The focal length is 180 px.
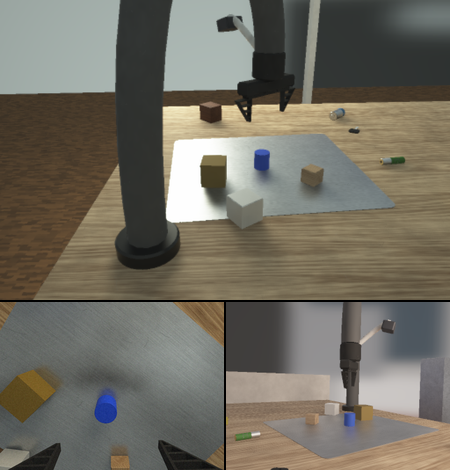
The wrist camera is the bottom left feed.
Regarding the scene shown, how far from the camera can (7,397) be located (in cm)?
23.0

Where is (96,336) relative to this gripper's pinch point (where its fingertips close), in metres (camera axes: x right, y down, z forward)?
(-0.021, -0.130, 0.081)

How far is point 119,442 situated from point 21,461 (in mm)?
158

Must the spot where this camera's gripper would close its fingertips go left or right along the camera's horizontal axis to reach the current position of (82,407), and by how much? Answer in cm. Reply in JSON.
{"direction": "left", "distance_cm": 4.5}

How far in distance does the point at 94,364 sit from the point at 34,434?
0.512 feet

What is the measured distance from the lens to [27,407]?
0.233 meters

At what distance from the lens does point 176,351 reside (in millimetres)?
260

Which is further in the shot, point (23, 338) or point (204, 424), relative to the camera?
point (204, 424)

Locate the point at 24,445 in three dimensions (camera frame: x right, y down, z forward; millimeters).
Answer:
(-150, 102, 301)

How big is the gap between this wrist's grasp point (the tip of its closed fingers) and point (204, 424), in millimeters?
192

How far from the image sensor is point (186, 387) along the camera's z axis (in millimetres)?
274

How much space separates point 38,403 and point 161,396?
0.180 metres

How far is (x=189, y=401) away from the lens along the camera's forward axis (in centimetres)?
28.0

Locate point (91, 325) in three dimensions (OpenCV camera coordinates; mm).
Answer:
(-29, -87, 251)

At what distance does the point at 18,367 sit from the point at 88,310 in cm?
13.5

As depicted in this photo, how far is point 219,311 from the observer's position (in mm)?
247

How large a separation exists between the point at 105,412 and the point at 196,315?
0.617 ft

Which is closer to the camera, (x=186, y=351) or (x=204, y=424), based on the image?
(x=186, y=351)

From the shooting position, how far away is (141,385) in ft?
0.897

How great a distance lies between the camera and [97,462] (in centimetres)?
30.9

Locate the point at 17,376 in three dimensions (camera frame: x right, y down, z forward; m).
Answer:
(-0.120, -0.012, 0.223)

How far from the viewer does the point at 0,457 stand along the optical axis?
27.9 cm

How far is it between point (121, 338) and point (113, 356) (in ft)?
0.094
